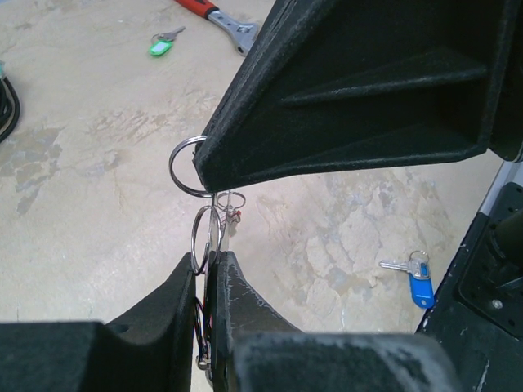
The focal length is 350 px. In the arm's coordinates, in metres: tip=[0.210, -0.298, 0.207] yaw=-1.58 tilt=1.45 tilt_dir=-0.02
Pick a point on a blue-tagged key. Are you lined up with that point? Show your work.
Blue-tagged key: pixel (416, 267)
Going straight down, the gripper lands at: (211, 256)
Error right in the picture ≈ 0.227 m
Error up in the picture ≈ 0.088 m, ignoring height (the point only appears below the landing spot because of the viewpoint)
Picture right, in the arm's axes = (cos(yaw), sin(yaw)) = (cos(-1.58), sin(-1.58)) = (-0.009, -1.000)
Picture up, in the arm's axes = (-sin(yaw), cos(yaw)) = (1.000, -0.009)
Move = error right × picture right + error up × picture up = 0.227 × (-0.009, -1.000) + 0.088 × (1.000, -0.009) = (0.086, -0.228) m
Goal = tip + move = (0.210, -0.298) + (0.086, -0.228) = (0.296, -0.526) m
Length of the move = √(0.086² + (-0.228)²) = 0.244 m
Lined up (within 0.02 m)? 0.244 ≥ 0.02, so no
